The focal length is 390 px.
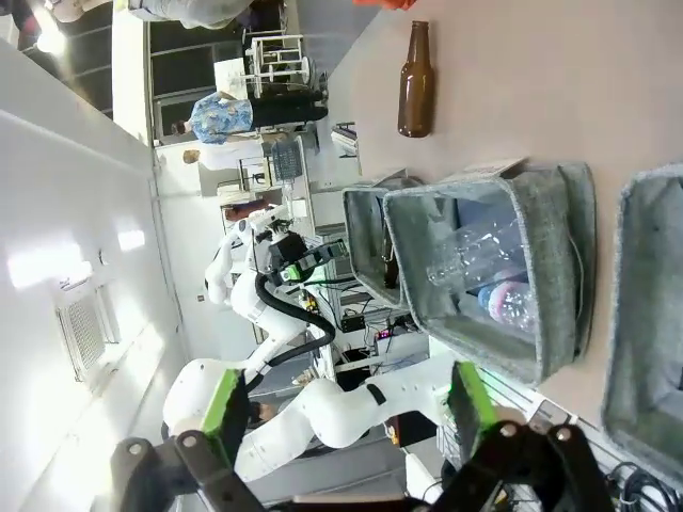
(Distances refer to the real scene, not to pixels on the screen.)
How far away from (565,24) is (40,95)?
11.583 ft

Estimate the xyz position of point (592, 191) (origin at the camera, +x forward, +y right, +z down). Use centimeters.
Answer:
(32.0, 24.9, -7.4)

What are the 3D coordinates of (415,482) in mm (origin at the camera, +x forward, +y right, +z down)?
(1058, 230, 682)

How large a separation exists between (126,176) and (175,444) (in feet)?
17.514

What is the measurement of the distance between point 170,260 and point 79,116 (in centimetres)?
314.6

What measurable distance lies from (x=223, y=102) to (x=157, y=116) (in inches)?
78.90

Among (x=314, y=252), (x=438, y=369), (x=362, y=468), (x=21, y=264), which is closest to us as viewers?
(x=314, y=252)

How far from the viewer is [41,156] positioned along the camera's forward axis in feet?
7.540

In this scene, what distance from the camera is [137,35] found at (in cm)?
462.8

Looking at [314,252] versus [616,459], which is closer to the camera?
[616,459]

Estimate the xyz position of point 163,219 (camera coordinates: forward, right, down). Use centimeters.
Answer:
(570.1, -287.5, -74.7)

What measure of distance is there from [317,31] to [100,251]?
360.3 cm

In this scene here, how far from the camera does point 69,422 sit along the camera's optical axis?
81.51 inches

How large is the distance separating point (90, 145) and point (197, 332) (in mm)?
3668

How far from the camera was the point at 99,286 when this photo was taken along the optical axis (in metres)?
3.187

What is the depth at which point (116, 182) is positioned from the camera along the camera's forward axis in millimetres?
4086

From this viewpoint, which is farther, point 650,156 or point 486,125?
point 486,125

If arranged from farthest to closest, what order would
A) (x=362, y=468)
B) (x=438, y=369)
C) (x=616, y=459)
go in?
(x=362, y=468) > (x=438, y=369) > (x=616, y=459)

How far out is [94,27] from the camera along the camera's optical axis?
411.8 centimetres

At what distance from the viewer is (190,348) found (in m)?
6.091

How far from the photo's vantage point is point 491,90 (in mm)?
434

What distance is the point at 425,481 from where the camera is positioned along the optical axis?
3.303 feet
